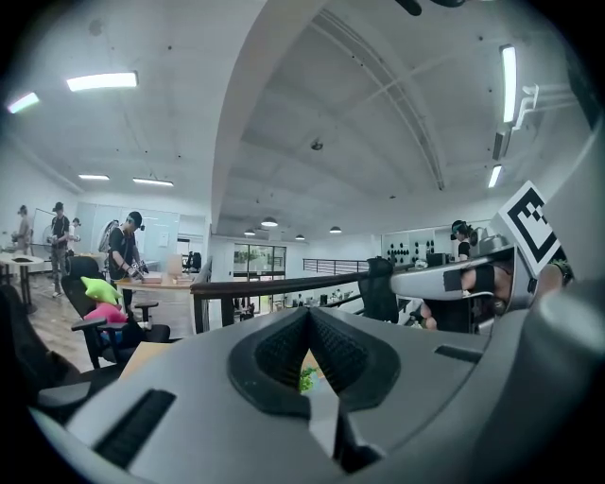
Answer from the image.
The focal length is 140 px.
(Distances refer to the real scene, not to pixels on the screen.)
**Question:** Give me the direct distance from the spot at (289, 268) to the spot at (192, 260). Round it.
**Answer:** approximately 506 centimeters

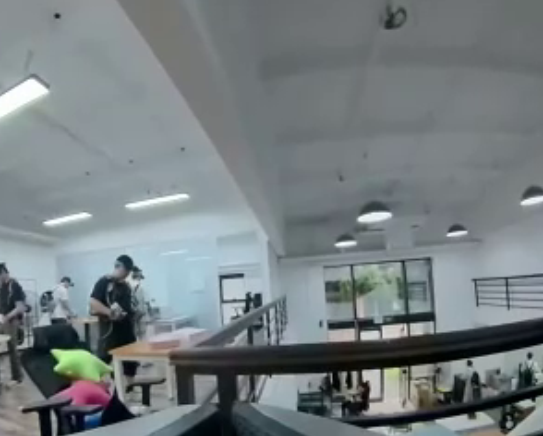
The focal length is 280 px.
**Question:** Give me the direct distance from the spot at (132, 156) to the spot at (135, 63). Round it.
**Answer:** approximately 206 centimeters

